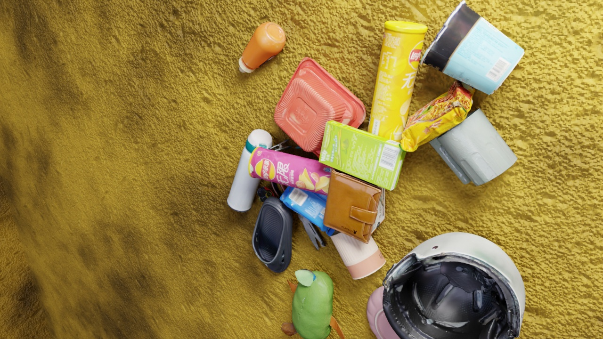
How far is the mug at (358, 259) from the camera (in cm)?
95.5
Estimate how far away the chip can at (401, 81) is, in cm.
76.8
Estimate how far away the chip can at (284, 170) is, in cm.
92.3
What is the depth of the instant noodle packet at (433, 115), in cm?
72.4
